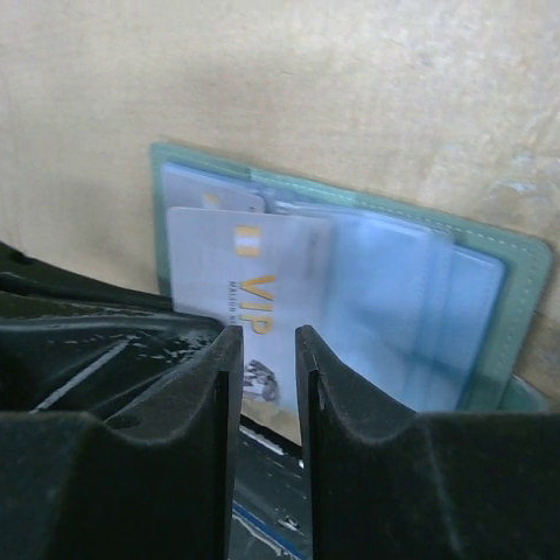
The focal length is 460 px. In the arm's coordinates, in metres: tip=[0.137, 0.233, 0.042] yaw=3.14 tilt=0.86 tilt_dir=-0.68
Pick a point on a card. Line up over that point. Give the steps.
Card: at (247, 268)
Where the gripper would land: (310, 312)
Error right in the picture ≈ -0.017 m
Error up in the picture ≈ 0.016 m
Picture right, in the arm's axes = (cos(yaw), sin(yaw)) = (cos(3.14), sin(3.14)) = (-1.000, 0.002)
Picture up, in the arm's axes = (-sin(yaw), cos(yaw)) = (-0.002, -1.000)
Move = error right · picture right + error up · picture up = -0.017 · (-1.000, 0.002) + 0.016 · (-0.002, -1.000) = (0.017, -0.016) m
Goal = tip + move = (0.137, 0.233) + (0.017, -0.016) = (0.154, 0.217) m
Length of the move = √(0.017² + (-0.016)²) = 0.023 m
Lined up to begin with (within 0.02 m)? 0.023 ≥ 0.02, so no
